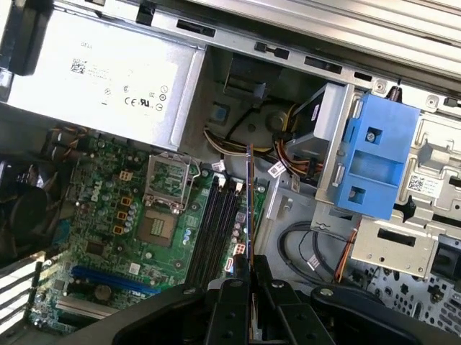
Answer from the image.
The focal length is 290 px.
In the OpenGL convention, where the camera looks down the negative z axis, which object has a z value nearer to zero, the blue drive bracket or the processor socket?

the blue drive bracket

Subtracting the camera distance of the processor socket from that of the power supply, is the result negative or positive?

negative

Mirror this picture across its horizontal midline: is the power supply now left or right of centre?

left

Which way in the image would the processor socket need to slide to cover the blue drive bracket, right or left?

right

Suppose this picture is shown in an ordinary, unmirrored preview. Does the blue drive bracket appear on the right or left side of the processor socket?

right

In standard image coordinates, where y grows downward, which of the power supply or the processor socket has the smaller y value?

the power supply

